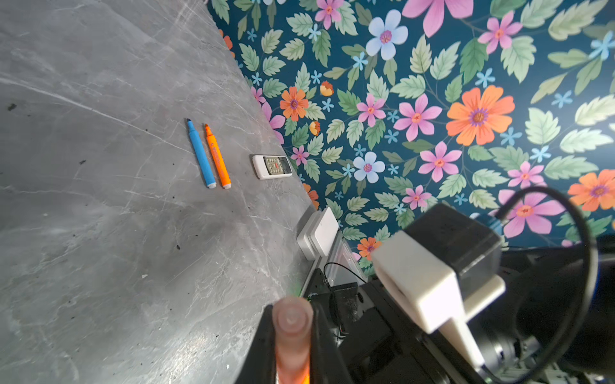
the orange pen at column 218, row 156 z distance from camera (centimeters) = 40
camera depth of the white remote control at column 272, row 166 (centimeters) = 52
distance camera to the surface at column 70, row 322 (centimeters) = 20
the surface at column 92, row 325 vs the surface at column 390, row 140 nearer camera = surface at column 92, row 325
the surface at column 161, row 164 camera distance (centimeters) = 32
3D dist the surface at column 161, row 164 to the orange pen at column 218, row 156 (centimeters) = 10
viewer distance to the surface at column 221, row 315 (centimeters) = 32
